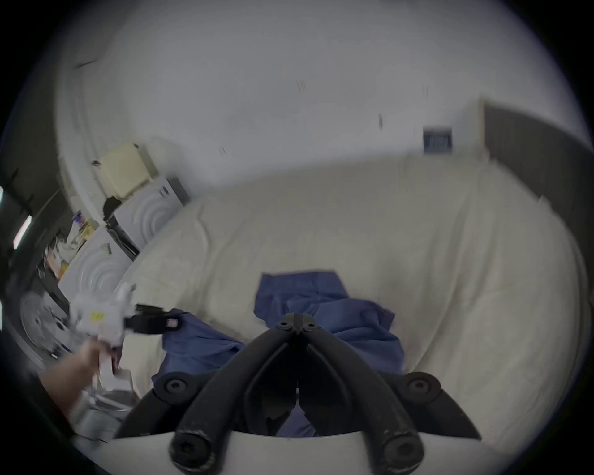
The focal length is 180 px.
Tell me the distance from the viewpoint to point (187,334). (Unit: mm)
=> I'd estimate 275 millimeters.
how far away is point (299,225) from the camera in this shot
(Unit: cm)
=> I'd estimate 48.2 centimeters.
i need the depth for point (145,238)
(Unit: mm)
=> I'd estimate 984 millimeters.
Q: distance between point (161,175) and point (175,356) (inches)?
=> I get 57.2 inches.
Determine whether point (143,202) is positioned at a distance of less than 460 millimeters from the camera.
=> No.
